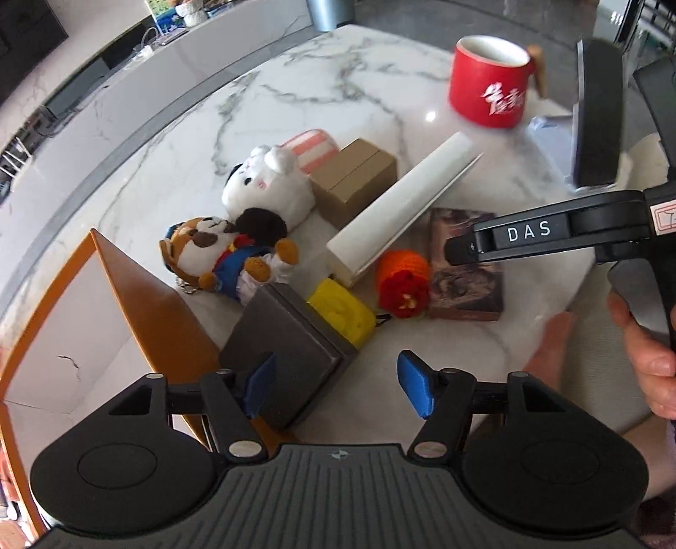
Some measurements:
camera range to the long white box located at (x=402, y=203) - 9.4 inches
the marble table located at (x=169, y=178) depth estimate - 15.3 inches
the cardboard box located at (x=355, y=182) distance to camera - 9.8 inches
depth at the white plush located at (x=271, y=186) - 9.9 inches
farther of the grey box located at (x=287, y=342) and the spot at pixel (x=77, y=240) - the spot at pixel (x=77, y=240)
straight-line distance the cardboard box located at (x=355, y=182) to the spot at pixel (x=364, y=33) - 19.1 inches
the spot at pixel (x=465, y=52) distance from lens - 10.4 inches
extra camera distance the spot at pixel (x=369, y=17) compared to the spot at pixel (x=508, y=105) - 41.2 inches
